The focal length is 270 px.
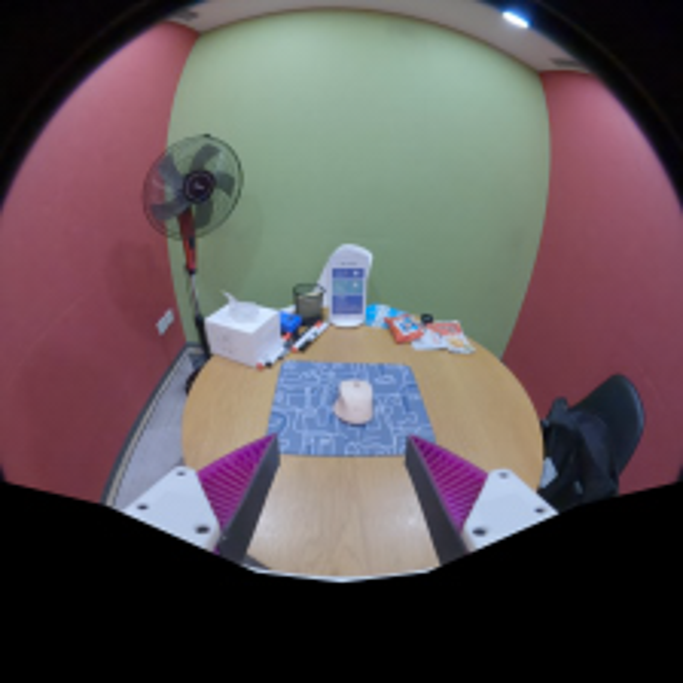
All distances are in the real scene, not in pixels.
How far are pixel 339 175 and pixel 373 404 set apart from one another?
1.199m

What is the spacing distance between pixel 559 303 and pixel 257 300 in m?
1.899

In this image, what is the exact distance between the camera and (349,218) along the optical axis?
4.371ft

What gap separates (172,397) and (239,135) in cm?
158.4

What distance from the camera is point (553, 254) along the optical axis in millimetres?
1220

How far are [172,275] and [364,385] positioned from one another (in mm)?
1595

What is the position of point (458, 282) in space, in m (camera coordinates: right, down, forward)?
(0.736, -0.369, 1.542)

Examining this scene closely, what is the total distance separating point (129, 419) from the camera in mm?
1056

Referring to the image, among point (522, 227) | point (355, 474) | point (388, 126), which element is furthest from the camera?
point (522, 227)

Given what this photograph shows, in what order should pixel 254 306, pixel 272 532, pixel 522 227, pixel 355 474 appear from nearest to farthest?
pixel 272 532 < pixel 355 474 < pixel 254 306 < pixel 522 227

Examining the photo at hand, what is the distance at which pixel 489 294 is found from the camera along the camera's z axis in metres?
1.582

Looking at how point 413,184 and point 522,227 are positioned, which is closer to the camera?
point 413,184

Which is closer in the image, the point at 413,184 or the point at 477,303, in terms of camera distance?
the point at 413,184

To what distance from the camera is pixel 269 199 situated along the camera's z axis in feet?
4.112

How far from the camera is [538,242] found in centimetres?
134.2

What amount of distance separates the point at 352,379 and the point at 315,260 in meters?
1.061

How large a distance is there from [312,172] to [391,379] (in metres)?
1.164

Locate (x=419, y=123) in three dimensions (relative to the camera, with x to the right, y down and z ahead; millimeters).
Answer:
(411, -1156, 1009)

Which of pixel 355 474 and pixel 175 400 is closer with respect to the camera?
pixel 355 474

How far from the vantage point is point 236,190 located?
3.106ft

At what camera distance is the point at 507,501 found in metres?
0.070

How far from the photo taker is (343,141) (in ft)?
3.570

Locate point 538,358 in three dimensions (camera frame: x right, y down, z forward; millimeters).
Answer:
(1326, 119, 1439)
